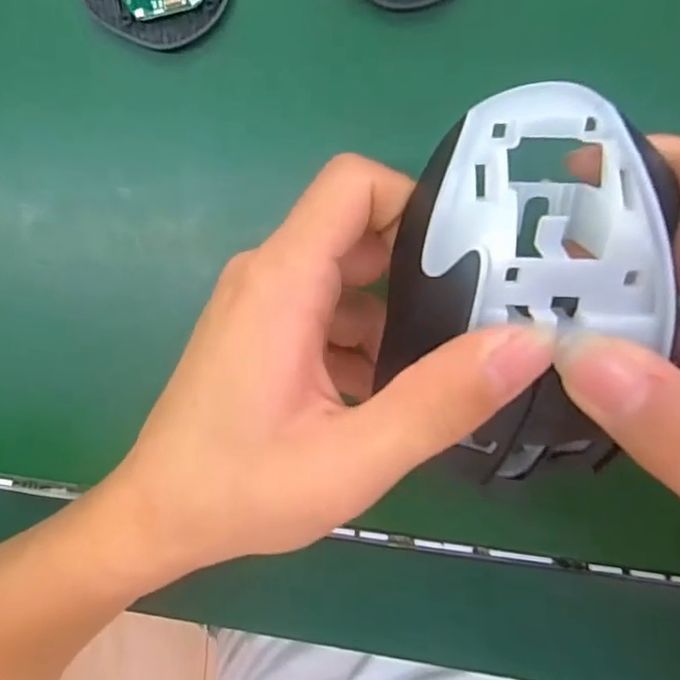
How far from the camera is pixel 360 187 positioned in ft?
0.51

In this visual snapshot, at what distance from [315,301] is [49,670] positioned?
204 millimetres

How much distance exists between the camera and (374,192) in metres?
0.16

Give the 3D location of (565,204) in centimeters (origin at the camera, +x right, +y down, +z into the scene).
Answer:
(5.8, -3.6, 15.9)

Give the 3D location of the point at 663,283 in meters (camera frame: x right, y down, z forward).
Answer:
(0.076, -0.015, 0.151)

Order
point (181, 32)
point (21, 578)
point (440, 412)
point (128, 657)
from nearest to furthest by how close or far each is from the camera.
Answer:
point (440, 412) < point (21, 578) < point (181, 32) < point (128, 657)

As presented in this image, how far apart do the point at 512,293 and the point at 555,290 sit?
10mm

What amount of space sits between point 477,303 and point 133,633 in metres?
1.29

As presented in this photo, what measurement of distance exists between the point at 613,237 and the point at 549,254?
15 millimetres

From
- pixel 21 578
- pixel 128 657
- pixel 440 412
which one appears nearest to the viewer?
pixel 440 412

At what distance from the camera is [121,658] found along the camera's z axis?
1194 millimetres

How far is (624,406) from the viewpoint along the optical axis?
14.5cm

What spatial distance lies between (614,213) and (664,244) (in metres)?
0.01

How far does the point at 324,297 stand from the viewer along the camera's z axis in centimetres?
15.2

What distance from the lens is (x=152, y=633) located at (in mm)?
1213

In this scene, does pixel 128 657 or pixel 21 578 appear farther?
pixel 128 657

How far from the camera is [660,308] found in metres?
0.15

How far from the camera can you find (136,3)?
0.766ft

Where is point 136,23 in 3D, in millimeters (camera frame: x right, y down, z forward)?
(-90, -141, 237)

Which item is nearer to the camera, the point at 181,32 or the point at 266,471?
the point at 266,471

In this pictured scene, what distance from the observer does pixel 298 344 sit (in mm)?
146
